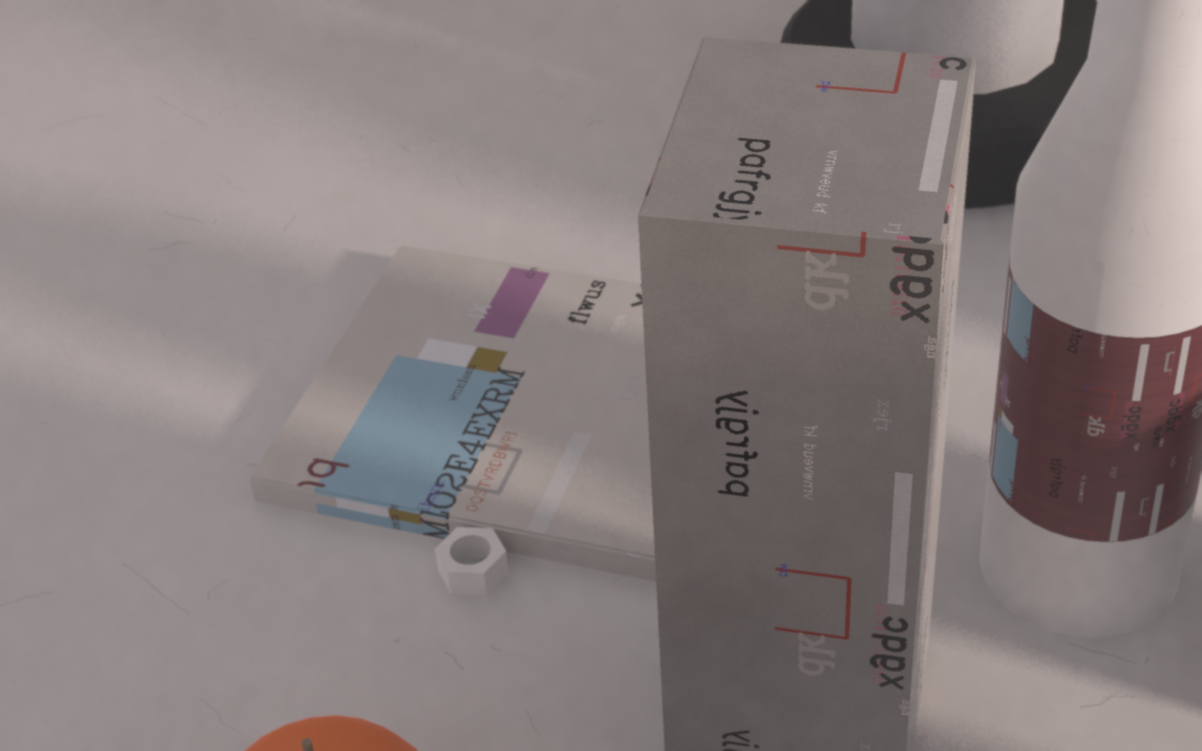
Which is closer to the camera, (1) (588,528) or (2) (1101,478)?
(2) (1101,478)

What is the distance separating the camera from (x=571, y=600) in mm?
614

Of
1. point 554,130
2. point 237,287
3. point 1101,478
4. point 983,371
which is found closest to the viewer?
point 1101,478

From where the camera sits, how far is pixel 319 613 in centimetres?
61.5

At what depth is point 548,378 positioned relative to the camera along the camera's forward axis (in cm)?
67.7

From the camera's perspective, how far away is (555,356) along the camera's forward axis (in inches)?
27.00

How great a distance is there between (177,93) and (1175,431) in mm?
470

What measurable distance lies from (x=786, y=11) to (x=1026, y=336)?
36.4 cm

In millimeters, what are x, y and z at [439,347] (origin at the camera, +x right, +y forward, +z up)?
(-56, 693, 10)

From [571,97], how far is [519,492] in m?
0.244

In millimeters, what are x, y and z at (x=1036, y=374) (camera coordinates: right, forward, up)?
(117, 541, 0)

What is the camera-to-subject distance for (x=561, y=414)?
0.663 m

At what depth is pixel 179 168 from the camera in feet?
2.632

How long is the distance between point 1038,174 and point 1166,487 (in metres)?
0.102

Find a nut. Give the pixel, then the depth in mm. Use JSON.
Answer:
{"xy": [470, 548], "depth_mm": 627}

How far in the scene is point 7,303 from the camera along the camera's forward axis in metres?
0.741

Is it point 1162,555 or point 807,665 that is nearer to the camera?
point 807,665

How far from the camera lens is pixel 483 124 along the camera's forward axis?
815mm
